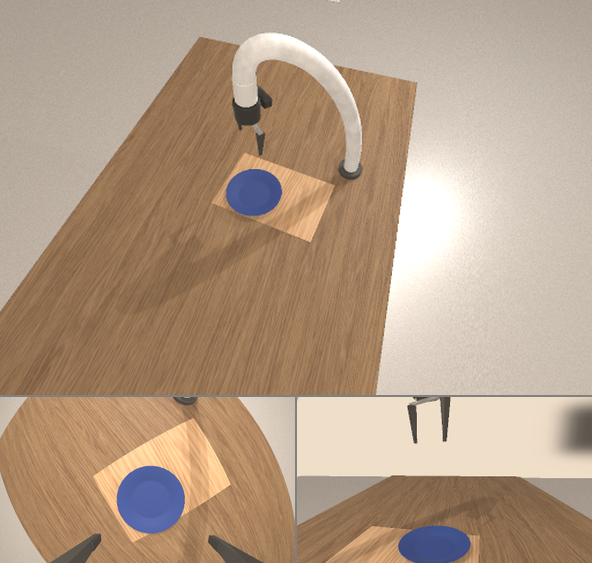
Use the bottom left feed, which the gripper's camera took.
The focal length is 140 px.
gripper advance to level with the plate (mm):
291
